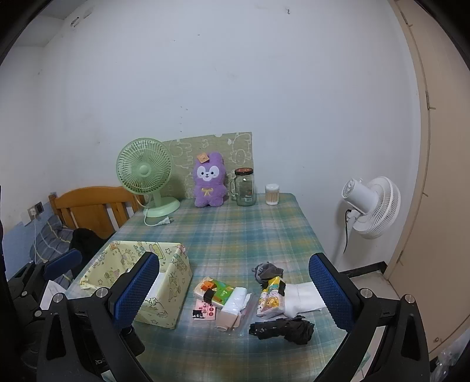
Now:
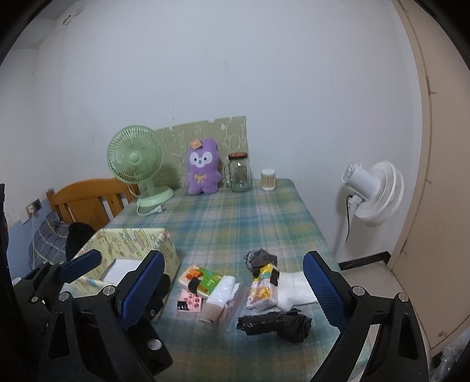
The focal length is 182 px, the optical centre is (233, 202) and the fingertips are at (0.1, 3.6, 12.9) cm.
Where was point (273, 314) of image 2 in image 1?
[281, 320]
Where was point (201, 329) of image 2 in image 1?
[216, 335]
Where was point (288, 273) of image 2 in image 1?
[292, 284]
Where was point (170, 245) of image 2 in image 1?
[185, 258]
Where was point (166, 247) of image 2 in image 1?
[181, 261]
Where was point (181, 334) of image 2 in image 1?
[198, 340]
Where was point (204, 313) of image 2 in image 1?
[219, 321]
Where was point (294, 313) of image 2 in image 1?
[299, 319]
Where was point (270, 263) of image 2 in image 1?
[277, 276]
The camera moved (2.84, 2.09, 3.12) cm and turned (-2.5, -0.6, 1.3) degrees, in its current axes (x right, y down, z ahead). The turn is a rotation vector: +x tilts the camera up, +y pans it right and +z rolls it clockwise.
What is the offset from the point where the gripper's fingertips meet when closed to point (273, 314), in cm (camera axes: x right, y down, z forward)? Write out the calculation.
In image 1: (281, 320)
Lens distortion: too large to triangulate
Depth by eye ≈ 21.5 cm
Right of the camera ≈ 5.7 cm
Down from the camera ≈ 15.7 cm
From the fingertips = (right, down, depth) - fingertips = (5.7, 15.7, 21.5) - (0.1, 3.6, 12.9) = (5.6, 12.1, 8.6) cm
Between the fingers? no
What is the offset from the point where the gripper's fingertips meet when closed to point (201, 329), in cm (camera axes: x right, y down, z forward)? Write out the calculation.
In image 1: (216, 335)
Lens distortion: too large to triangulate
Depth by eye ≈ 23.3 cm
Right of the camera ≈ -5.1 cm
Down from the camera ≈ 20.1 cm
From the fingertips = (right, down, depth) - fingertips = (-5.1, 20.1, 23.3) - (0.1, 3.6, 12.9) = (-5.2, 16.5, 10.4) cm
Between the fingers? no
